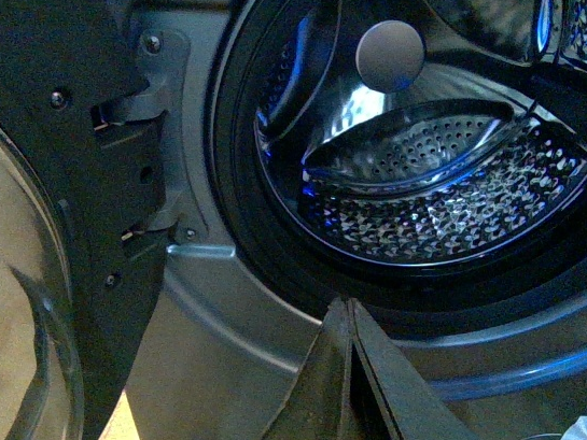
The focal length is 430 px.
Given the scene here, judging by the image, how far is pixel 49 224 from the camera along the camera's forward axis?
0.220 metres

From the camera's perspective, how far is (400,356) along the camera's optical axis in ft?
0.256

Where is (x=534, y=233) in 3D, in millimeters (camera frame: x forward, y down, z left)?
(437, 15, -248)

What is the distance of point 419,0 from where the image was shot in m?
0.639

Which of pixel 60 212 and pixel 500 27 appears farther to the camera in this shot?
pixel 500 27

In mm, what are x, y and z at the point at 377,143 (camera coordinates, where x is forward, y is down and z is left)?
(770, -136, -150)

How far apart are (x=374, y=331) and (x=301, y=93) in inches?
26.51

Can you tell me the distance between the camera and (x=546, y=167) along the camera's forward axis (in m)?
0.649

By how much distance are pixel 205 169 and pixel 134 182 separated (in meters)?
0.061

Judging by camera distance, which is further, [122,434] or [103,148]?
[122,434]

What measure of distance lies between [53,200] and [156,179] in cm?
8.7

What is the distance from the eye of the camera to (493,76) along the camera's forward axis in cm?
70.6

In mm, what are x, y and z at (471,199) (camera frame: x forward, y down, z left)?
(731, -35, -304)

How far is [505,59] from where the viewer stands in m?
0.688

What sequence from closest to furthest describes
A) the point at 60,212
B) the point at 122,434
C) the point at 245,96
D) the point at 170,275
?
the point at 60,212 < the point at 245,96 < the point at 170,275 < the point at 122,434

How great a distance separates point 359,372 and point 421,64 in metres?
0.689

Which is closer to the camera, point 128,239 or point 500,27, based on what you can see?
point 128,239

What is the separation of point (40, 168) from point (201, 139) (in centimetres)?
12.1

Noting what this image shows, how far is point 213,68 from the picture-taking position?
284 mm

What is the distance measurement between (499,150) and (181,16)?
0.641m

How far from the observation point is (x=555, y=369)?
415mm

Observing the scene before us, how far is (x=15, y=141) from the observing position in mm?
197

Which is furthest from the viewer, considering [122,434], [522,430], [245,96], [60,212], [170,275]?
[122,434]
